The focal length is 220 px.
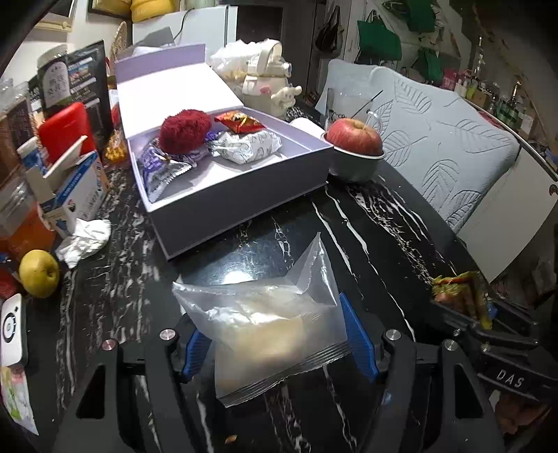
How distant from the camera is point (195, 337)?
0.247 feet

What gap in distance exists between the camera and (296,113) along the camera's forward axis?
525mm

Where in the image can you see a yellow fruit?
(38, 274)

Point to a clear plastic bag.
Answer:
(268, 324)

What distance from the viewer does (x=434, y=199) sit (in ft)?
1.20

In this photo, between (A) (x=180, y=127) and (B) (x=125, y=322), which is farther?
(A) (x=180, y=127)

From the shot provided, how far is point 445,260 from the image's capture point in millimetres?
209

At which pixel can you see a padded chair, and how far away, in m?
[446, 145], 0.331 m

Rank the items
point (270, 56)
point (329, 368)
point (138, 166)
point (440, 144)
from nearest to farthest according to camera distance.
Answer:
point (329, 368) < point (138, 166) < point (270, 56) < point (440, 144)

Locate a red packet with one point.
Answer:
(239, 120)

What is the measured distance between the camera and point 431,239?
0.23 meters

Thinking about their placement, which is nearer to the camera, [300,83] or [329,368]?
[329,368]

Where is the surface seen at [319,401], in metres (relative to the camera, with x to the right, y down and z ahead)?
(0.029, 0.116, 0.115)

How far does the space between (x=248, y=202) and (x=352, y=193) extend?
0.15 metres

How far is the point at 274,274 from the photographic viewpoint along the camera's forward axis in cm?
18.5

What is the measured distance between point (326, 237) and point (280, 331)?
146 millimetres

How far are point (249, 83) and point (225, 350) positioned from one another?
0.44 metres

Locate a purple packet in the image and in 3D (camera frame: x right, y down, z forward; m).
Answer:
(160, 166), at (-0.149, -0.088, 0.233)

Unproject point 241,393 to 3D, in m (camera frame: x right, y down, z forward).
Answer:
(-0.018, 0.076, 0.082)

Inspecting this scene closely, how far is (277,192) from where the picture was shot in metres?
0.23

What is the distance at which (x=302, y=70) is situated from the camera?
98.08 inches

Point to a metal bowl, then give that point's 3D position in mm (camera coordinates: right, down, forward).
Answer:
[353, 167], at (99, -90, 259)

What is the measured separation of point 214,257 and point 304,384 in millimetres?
134
